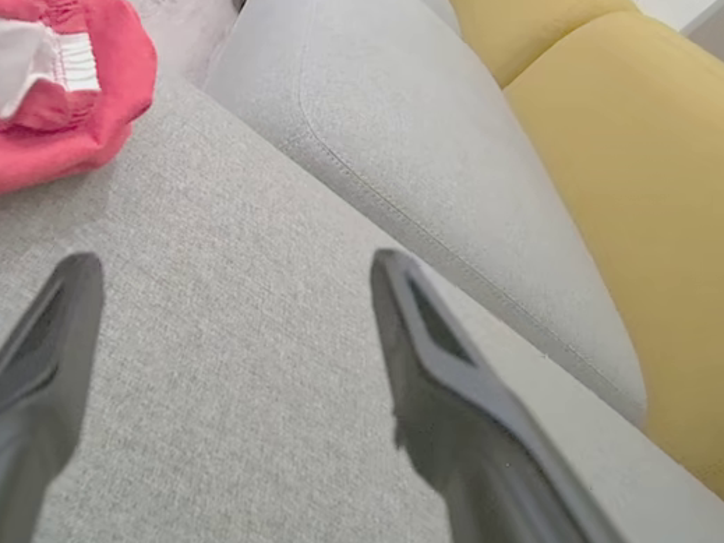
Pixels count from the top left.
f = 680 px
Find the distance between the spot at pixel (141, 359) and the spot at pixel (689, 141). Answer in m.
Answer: 1.103 meters
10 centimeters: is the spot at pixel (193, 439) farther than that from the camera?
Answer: Yes
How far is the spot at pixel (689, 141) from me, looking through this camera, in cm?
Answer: 113.7 centimeters
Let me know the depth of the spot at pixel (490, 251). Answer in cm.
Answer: 72.1 centimeters
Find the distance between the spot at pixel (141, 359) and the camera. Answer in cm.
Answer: 22.0 centimeters
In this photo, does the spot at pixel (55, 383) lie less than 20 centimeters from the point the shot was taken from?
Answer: Yes
